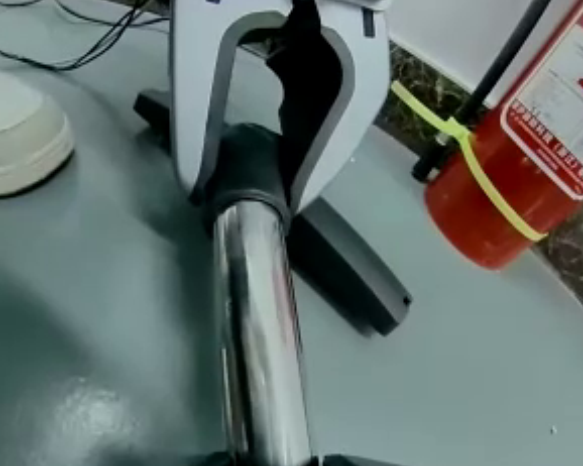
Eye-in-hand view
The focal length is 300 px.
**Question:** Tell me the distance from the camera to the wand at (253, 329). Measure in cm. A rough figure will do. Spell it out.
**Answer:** ten centimetres

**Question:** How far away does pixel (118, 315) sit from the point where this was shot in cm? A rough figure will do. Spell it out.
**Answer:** fifteen centimetres

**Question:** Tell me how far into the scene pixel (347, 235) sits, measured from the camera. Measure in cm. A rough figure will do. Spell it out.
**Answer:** nineteen centimetres

